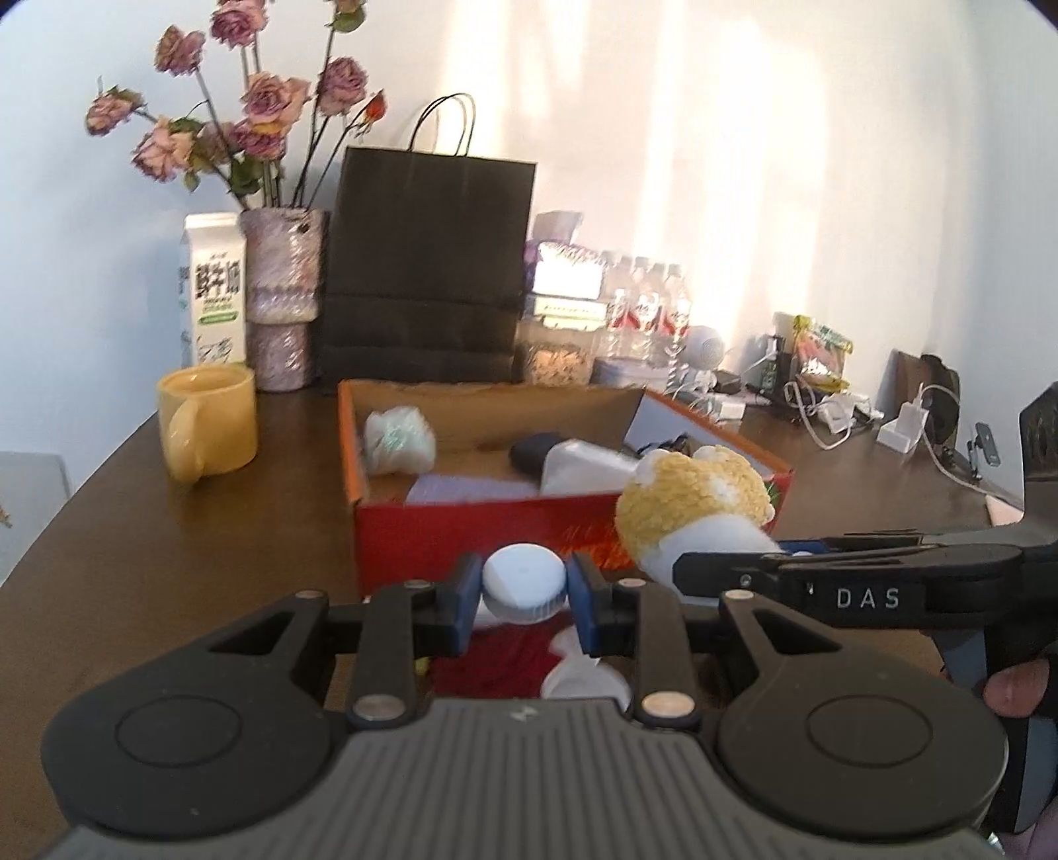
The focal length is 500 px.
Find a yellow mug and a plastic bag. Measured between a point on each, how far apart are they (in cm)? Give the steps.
Yellow mug: at (207, 404), depth ≈ 34.7 cm
Plastic bag: at (398, 437), depth ≈ 39.1 cm
Difference in the image plane ≈ 16.2 cm
Depth difference = 39.1 - 34.7 = 4.4 cm
Total distance = √(difference in the image plane² + depth difference²) = √(16.2² + 4.4²) = 16.8 cm
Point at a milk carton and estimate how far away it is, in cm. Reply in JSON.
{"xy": [215, 243], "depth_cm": 46.0}
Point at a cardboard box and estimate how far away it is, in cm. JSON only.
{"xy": [402, 542], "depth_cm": 25.0}
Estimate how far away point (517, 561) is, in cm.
13.1
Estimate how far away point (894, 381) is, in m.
1.083
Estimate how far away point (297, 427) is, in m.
0.503
